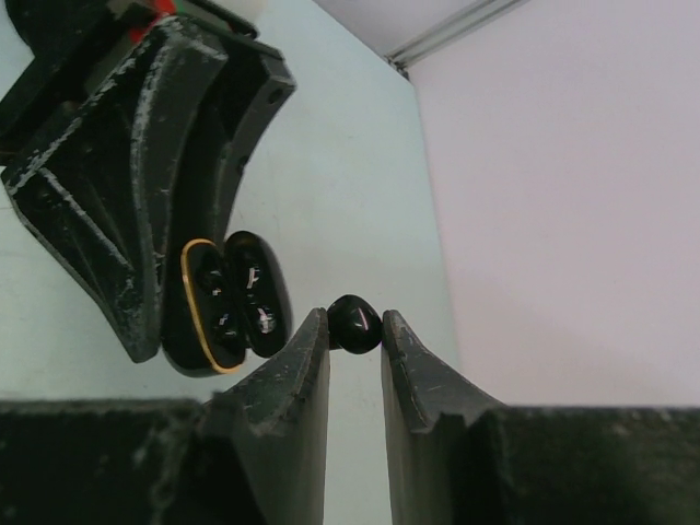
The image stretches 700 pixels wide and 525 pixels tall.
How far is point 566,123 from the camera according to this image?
2.402 feet

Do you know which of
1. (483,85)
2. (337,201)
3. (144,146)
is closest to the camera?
(144,146)

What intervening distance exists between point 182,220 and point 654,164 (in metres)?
0.682

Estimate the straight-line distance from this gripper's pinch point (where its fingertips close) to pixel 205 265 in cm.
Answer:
7.0

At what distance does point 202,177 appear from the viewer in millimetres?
195

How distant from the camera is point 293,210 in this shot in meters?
0.542

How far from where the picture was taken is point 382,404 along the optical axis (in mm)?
581

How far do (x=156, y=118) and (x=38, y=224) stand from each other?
7.1cm

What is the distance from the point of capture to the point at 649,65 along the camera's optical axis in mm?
670

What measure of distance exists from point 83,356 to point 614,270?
65.5 centimetres

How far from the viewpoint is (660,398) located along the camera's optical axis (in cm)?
60.6

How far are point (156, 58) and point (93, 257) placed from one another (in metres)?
0.084

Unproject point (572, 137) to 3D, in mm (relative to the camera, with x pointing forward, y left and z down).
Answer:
(723, -346, -195)

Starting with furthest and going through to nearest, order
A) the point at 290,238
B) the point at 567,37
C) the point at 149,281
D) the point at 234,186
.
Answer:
the point at 567,37, the point at 290,238, the point at 234,186, the point at 149,281

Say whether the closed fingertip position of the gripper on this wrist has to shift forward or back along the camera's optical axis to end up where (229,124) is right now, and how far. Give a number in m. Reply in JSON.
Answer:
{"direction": "forward", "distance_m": 0.039}

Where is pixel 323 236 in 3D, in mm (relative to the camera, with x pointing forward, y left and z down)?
(571, 32, -31)

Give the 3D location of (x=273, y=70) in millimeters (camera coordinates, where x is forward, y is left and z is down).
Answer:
(182, 29, -74)

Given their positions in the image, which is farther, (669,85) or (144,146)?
(669,85)

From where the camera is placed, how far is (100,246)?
0.592 feet

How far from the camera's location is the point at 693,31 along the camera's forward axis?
63.9cm

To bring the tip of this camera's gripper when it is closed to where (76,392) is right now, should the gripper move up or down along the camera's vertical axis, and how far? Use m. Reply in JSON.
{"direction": "down", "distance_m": 0.069}

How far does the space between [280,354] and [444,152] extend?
0.811m

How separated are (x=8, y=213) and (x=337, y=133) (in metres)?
0.428

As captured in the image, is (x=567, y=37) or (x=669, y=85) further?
(x=567, y=37)

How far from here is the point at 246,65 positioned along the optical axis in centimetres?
18.1

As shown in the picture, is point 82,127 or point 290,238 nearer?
point 82,127

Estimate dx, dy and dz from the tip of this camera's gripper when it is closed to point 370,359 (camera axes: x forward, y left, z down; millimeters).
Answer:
(436, -24, 102)
